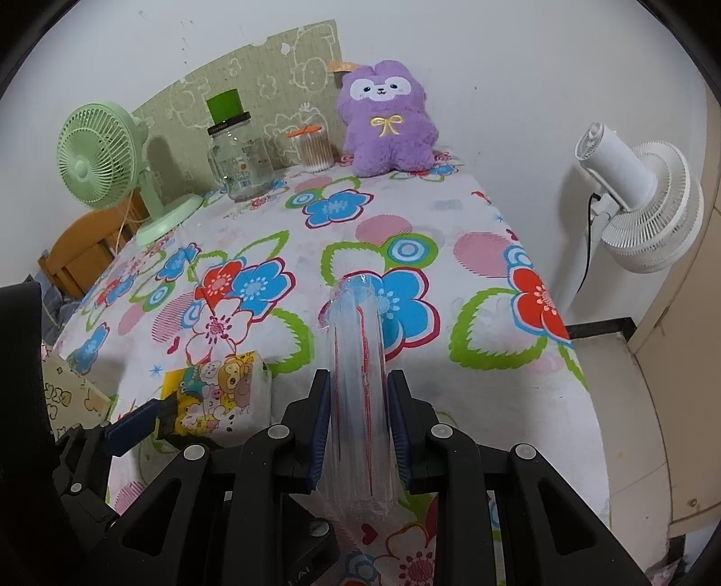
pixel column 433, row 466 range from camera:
68 mm
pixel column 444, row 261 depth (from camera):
209 mm
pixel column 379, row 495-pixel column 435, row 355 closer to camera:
Pixel column 379, row 495
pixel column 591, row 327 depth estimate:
810 mm
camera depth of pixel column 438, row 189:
299 mm
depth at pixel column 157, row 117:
380 mm
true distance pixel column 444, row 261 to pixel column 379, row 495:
172 mm
